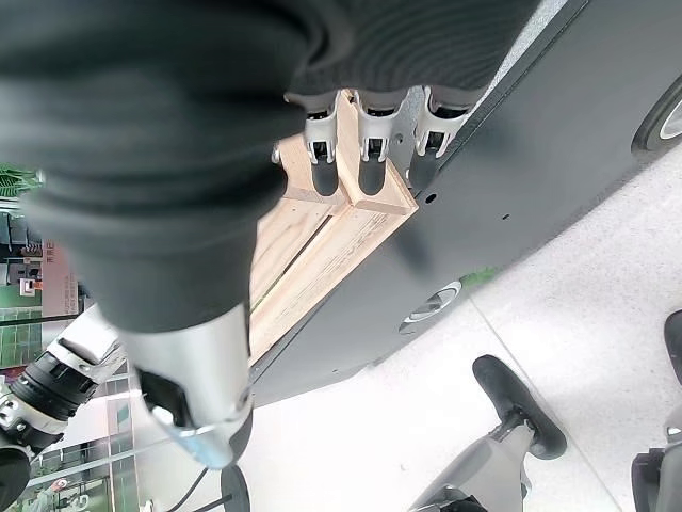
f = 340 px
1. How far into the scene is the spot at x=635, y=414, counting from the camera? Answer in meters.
0.536m
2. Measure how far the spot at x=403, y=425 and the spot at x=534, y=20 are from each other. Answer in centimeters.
87.3cm
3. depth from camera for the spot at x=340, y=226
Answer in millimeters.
268mm
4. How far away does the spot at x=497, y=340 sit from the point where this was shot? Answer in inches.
26.9in
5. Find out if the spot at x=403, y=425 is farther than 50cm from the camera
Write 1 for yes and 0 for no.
1
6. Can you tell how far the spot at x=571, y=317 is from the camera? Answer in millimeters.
593mm
